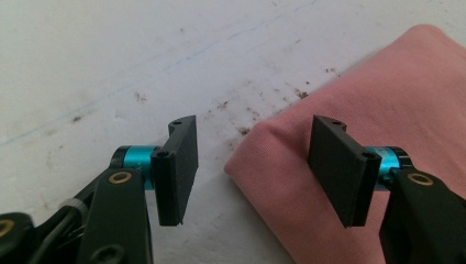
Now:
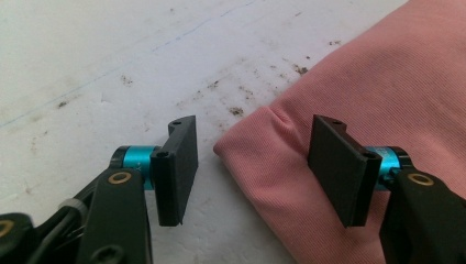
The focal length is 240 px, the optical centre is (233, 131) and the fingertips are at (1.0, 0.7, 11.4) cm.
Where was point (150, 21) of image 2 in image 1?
[160, 39]
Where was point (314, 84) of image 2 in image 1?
[316, 105]
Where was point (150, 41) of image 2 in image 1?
[161, 59]
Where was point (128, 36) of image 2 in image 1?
[140, 53]
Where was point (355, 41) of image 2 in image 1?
[350, 71]
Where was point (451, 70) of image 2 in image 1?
[437, 102]
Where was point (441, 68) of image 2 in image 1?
[429, 99]
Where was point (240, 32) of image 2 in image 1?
[246, 55]
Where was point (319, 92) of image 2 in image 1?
[320, 112]
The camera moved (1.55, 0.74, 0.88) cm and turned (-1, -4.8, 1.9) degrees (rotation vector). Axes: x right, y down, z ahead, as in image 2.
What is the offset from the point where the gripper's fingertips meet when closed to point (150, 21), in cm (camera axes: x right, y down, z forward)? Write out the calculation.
Match in image 1: (160, 39)
Lens distortion: small
Without the rotation = (160, 39) rotated by (1, 4.8, -1.9) degrees = (178, 38)
Shift in x = 178 - 150 = 28 px
Pixels from centre = 178 - 233 = -55 px
Depth = (focal length * move right - pixels from centre * move ahead) / shift = (240 * 1.55 - (-55) * 0.88) / 28 = (372 - (-48.4)) / 28 = 420.4 / 28 = 15.0 cm
Right of the camera ≈ -5.3 cm
Down from the camera ≈ -7.0 cm
Offset = (right, down, depth) - fingertips = (-5.3, -7.0, 15.0) - (1.0, 0.7, 11.4) = (-6.3, -7.7, 3.6) cm
Is that point where the fingertips would close? no
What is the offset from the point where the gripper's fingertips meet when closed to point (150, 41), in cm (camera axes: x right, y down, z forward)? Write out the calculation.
Match in image 1: (161, 59)
Lens distortion: small
Without the rotation = (161, 59) rotated by (1, 4.8, -1.9) degrees = (180, 58)
Shift in x = 180 - 150 = 30 px
Pixels from centre = 180 - 233 = -53 px
Depth = (focal length * move right - pixels from centre * move ahead) / shift = (240 * 1.55 - (-53) * 0.88) / 30 = (372 - (-46.64)) / 30 = 418.64 / 30 = 14.0 cm
Right of the camera = (x - centre x) * depth / focal length = (150 - 233) * 14.0 / 240 = -4.8 cm
Down from the camera = (y - centre y) * depth / focal length = (41 - 131) * 14.0 / 240 = -5.2 cm
Offset = (right, down, depth) - fingertips = (-4.8, -5.2, 14.0) - (1.0, 0.7, 11.4) = (-5.8, -5.9, 2.6) cm
Is that point where the fingertips would close? no
